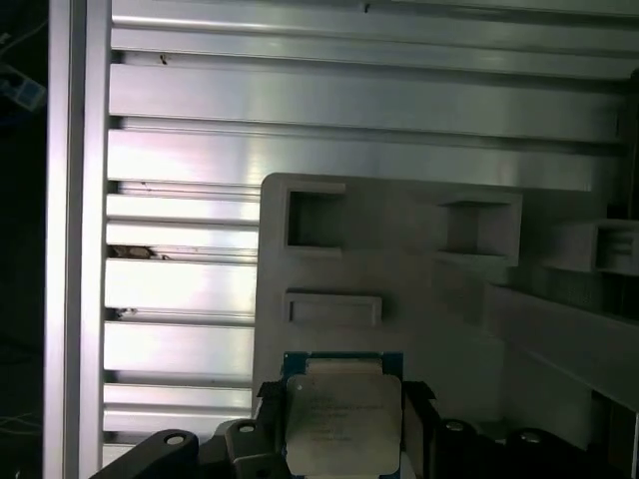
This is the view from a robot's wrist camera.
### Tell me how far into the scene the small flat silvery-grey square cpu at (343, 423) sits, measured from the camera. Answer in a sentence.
It's roughly 5.5 inches from the lens.

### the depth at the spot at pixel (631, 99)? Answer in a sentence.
I'd estimate 9.5 inches.

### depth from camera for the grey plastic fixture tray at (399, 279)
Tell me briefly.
Approximately 9.6 inches.

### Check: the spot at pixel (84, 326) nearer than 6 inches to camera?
no

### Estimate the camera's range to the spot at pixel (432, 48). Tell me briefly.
About 9.6 inches from the camera.

